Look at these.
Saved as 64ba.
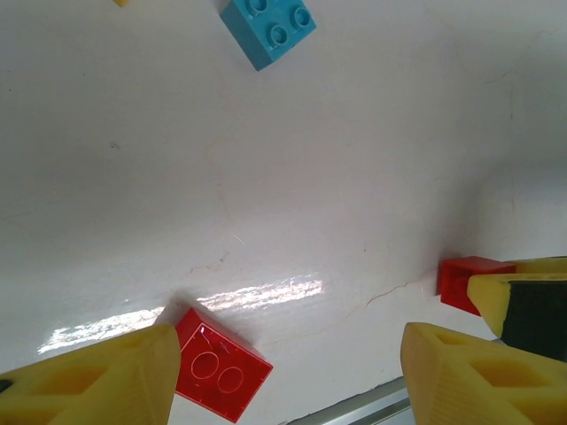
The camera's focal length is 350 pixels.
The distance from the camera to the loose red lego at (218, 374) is 6.3 inches.
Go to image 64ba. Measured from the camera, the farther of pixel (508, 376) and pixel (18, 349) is pixel (18, 349).
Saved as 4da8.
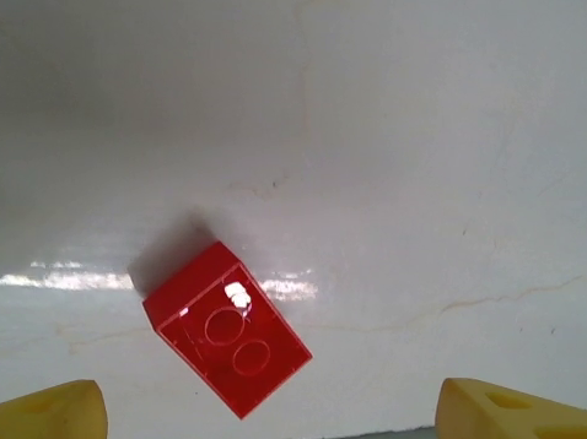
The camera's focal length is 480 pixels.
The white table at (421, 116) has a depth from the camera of 7.3 inches.
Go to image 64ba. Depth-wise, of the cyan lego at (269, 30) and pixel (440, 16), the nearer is the cyan lego at (269, 30).
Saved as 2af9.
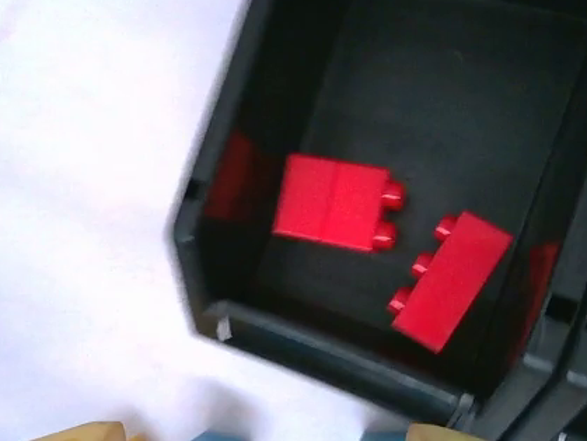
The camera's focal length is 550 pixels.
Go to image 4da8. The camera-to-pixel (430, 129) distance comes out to 7.4 inches.
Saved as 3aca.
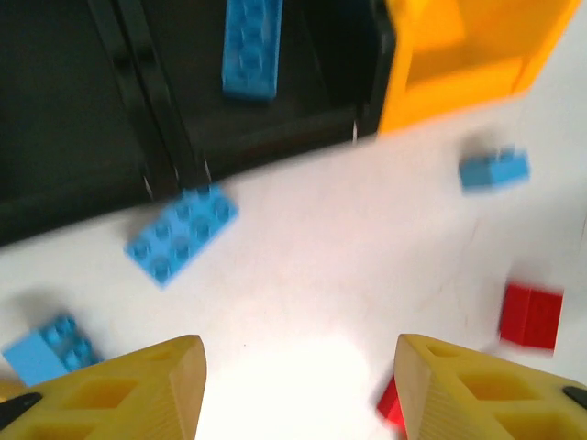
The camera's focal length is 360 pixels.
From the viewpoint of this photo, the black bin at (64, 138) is 8.3 inches away.
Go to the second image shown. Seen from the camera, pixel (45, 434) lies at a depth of 2.7 inches.
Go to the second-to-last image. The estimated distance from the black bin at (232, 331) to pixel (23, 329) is 5.4 inches.
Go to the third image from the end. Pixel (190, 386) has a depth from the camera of 6.8 inches.
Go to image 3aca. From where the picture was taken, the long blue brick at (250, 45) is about 8.3 inches away.
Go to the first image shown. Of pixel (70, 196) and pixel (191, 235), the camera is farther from pixel (191, 235).
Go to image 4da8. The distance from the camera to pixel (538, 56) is 8.0 inches.
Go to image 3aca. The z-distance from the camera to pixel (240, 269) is 9.3 inches.
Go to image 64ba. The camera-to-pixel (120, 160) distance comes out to 6.0 inches.
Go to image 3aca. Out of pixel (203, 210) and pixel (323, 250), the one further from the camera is pixel (323, 250).
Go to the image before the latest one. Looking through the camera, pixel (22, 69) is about 11.7 inches away.
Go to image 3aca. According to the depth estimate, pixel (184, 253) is 8.3 inches from the camera.
